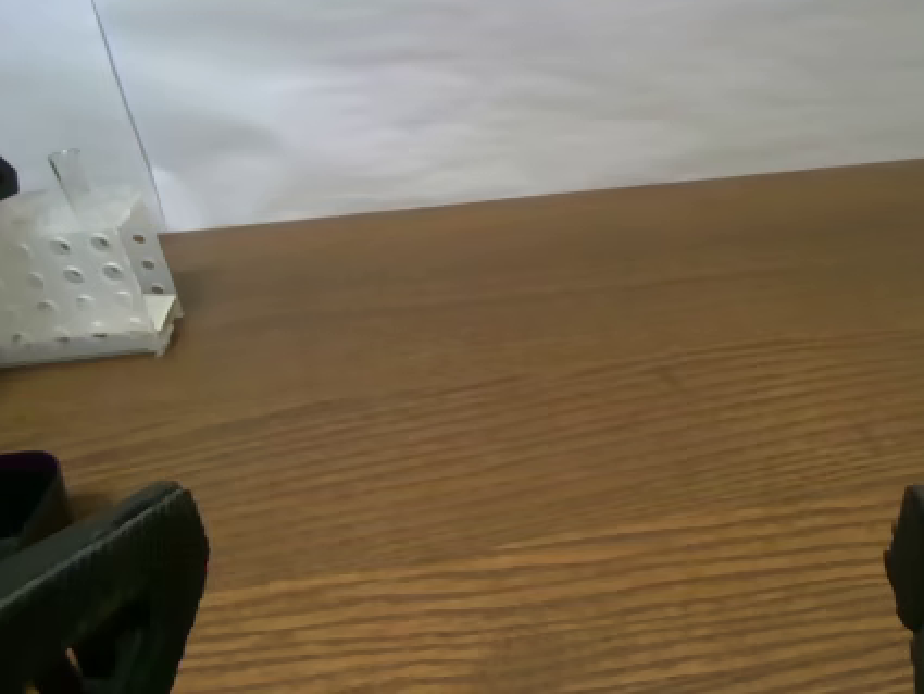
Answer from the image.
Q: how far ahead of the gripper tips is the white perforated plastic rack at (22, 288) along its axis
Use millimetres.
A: 265
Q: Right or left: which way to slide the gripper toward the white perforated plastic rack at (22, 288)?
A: left
